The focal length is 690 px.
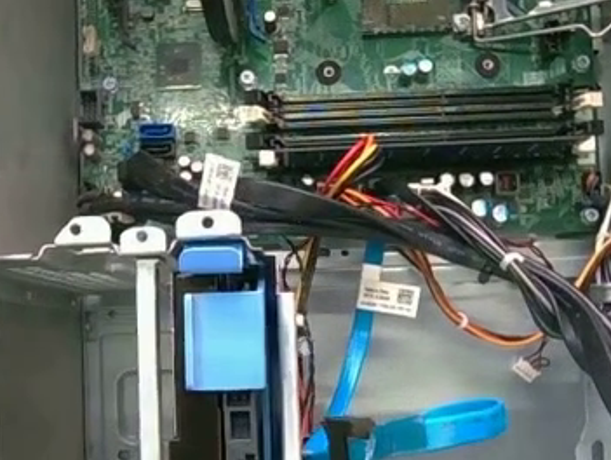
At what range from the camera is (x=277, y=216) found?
25.9cm

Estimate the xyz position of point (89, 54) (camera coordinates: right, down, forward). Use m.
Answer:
(-0.104, -0.083, 0.335)

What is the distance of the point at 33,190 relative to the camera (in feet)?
0.859

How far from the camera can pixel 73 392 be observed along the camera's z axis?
304mm

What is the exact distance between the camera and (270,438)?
0.186 m

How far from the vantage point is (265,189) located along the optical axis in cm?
25.5

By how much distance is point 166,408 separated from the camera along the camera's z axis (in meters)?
0.184

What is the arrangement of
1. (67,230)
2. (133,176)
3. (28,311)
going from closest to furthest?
(67,230), (28,311), (133,176)

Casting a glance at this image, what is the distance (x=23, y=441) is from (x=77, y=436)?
0.076 m

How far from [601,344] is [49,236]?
20.9cm

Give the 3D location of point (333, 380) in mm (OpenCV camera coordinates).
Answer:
(13, 73, 332)

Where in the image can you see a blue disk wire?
(402, 439)

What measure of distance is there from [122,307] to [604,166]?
0.788 feet

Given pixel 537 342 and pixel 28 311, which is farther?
pixel 537 342

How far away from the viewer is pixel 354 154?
10.47 inches

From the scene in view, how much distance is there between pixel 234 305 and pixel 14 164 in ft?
0.371

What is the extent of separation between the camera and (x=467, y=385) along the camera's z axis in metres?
0.334

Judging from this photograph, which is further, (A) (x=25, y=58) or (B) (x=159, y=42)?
(B) (x=159, y=42)
